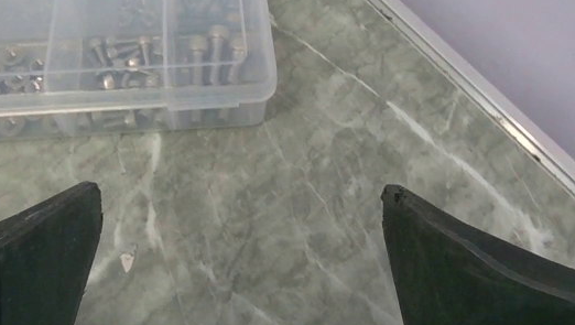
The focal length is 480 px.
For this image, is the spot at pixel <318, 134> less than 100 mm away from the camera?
Nope.
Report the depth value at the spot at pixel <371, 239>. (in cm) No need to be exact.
The distance between the lens and the spot at pixel <371, 239> is 23 cm.
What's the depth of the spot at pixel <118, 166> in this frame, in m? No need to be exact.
Looking through the camera, the spot at pixel <118, 166> is about 0.23 m away.
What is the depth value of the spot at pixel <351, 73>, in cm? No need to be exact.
Measured from the camera, the spot at pixel <351, 73> is 27 cm away.
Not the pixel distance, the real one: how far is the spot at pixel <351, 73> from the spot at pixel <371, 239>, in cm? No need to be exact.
The real-world distance between the spot at pixel <351, 73> and the spot at pixel <371, 239> is approximately 9 cm.
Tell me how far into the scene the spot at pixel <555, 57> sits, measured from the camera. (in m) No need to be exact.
The spot at pixel <555, 57> lies at roughly 0.27 m from the camera.
